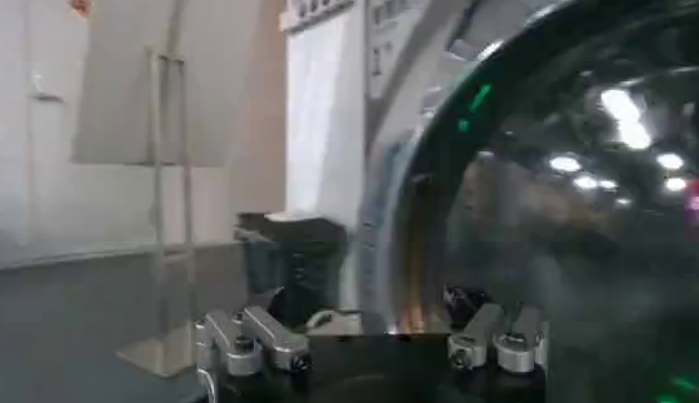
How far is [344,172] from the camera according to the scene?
76.67 inches

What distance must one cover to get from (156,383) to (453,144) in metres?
1.246

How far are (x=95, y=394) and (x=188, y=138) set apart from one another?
85.0 cm

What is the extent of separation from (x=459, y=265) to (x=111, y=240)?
3023 mm

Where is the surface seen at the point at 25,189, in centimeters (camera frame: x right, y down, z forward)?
(-202.7, -7.4, 256.0)

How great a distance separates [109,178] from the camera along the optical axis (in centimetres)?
283.7

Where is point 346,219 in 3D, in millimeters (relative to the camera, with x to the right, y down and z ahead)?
(-12, 85, 1951)

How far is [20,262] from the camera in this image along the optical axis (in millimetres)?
2567

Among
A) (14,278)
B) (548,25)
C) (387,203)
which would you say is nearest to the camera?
(548,25)

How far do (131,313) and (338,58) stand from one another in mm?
1488

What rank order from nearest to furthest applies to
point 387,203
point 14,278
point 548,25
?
point 548,25, point 387,203, point 14,278

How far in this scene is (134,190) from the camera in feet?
9.646

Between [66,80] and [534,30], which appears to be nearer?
[534,30]

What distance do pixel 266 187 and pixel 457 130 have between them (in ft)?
10.452

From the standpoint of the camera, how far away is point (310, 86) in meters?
2.080

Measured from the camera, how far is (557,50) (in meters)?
0.333

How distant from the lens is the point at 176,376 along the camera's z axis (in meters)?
1.291

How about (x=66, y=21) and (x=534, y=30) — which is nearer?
(x=534, y=30)

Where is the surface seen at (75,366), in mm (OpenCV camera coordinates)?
(-897, 537, 1342)

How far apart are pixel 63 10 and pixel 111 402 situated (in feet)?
8.454

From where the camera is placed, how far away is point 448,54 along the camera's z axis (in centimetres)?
37.7

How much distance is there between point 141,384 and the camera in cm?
124.3

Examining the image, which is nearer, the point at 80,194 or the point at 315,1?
the point at 315,1
